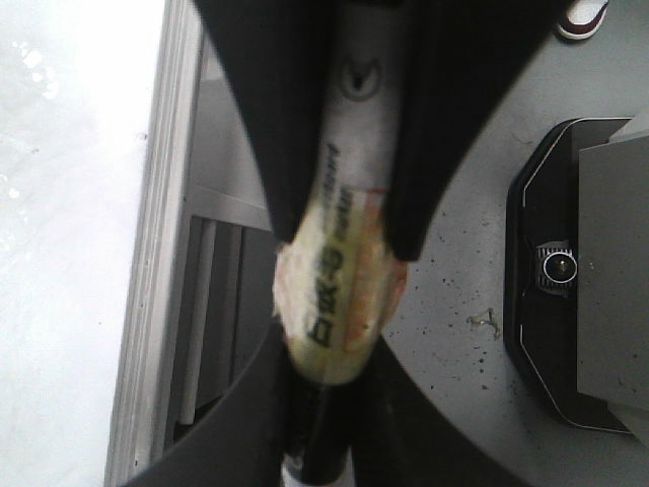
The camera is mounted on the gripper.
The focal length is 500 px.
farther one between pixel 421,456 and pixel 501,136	pixel 501,136
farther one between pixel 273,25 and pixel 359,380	pixel 359,380
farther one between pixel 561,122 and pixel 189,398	pixel 561,122
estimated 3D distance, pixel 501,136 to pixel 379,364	988 mm
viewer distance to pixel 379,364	94 mm
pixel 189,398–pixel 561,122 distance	890 mm
